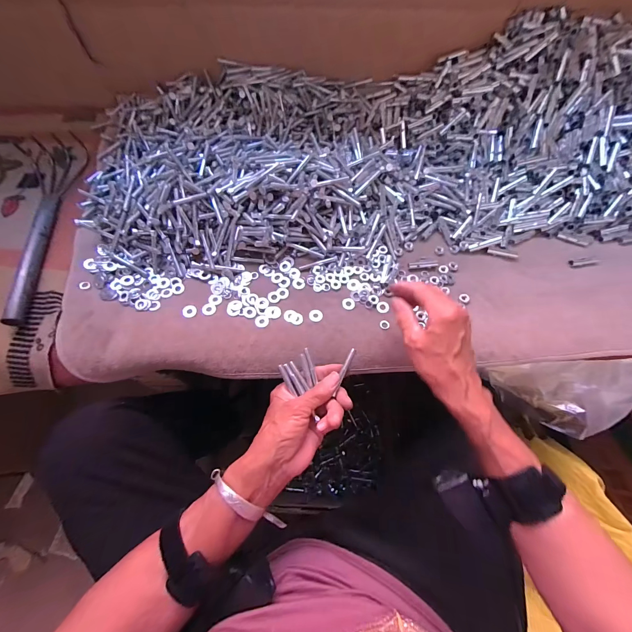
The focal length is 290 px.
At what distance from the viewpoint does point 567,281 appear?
0.407 m

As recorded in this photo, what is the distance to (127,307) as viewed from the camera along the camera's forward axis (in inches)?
15.31

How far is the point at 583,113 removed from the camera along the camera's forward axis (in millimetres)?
436

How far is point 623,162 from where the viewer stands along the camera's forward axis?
42.6cm

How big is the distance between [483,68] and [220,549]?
0.715 m

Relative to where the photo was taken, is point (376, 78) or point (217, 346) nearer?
point (217, 346)

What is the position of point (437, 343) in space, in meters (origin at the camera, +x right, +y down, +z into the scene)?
(0.116, 0.026, 0.279)

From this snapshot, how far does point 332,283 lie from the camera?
16.26 inches

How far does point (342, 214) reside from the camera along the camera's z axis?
418mm

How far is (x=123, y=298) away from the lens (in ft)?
1.285

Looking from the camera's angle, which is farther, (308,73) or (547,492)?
(308,73)

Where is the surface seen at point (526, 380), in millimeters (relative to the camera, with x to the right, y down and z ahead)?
(298, 92, 415)

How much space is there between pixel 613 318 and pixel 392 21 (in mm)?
541

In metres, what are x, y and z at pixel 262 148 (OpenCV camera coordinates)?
(-0.082, -0.256, 0.448)

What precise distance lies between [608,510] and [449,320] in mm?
404

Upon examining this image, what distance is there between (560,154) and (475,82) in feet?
0.562

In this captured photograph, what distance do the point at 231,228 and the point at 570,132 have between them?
20.55 inches

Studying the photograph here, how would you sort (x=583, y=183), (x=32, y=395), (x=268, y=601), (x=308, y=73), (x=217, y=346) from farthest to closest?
1. (x=32, y=395)
2. (x=308, y=73)
3. (x=583, y=183)
4. (x=217, y=346)
5. (x=268, y=601)

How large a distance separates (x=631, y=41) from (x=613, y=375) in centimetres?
47.6

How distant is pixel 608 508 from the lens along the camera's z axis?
0.405 meters

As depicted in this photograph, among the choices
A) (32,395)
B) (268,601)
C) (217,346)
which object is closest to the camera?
(268,601)

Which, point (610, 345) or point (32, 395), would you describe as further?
point (32, 395)

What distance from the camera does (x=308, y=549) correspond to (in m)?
0.334
